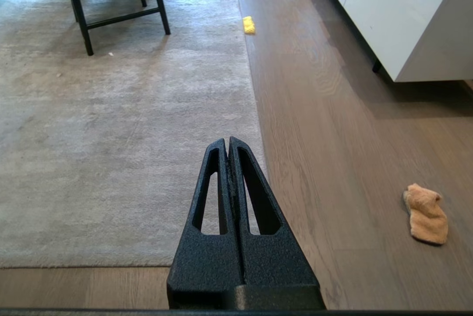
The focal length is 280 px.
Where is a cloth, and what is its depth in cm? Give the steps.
Pixel: (426, 213)
Endpoints: (420, 186), (432, 243)
Span in pixels = √((432 - 420)² + (243 - 186)²) = 58 px
True span ≈ 15.5 cm
Depth = focal length × true span / span in pixels = 280 × 15.5 / 58 = 74.8 cm
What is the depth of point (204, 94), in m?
1.136
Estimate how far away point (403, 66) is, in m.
0.942
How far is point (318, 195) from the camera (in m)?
0.846
